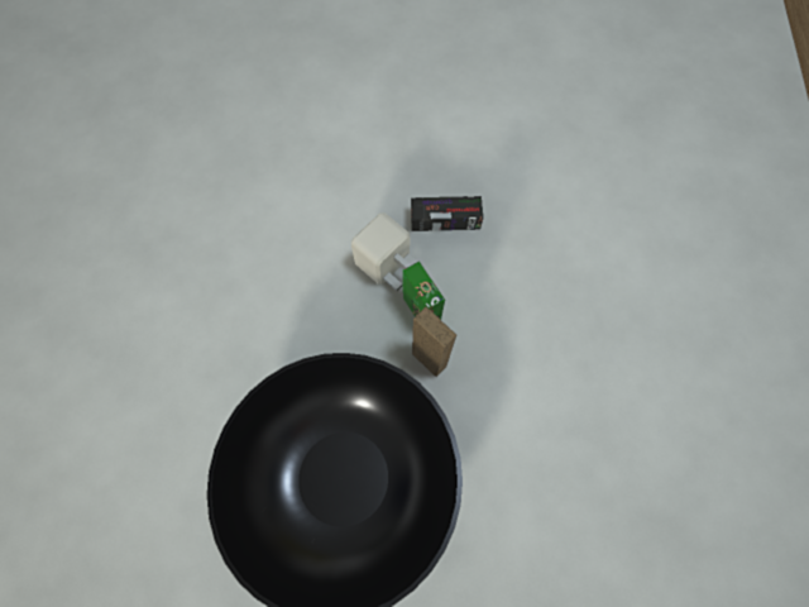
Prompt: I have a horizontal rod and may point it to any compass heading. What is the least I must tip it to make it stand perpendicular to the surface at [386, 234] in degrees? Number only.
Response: 90

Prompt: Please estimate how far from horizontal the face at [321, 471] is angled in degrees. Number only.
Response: 0

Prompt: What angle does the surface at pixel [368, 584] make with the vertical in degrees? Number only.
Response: 36

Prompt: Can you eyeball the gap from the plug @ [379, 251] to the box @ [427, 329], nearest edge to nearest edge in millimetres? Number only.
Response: 44

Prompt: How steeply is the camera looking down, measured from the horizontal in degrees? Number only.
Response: 70

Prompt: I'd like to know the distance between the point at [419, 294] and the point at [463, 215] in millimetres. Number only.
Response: 96

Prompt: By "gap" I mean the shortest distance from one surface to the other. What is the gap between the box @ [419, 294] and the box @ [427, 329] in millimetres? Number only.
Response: 9

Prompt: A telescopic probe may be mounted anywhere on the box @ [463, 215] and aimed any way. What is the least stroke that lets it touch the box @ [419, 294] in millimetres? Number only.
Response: 53

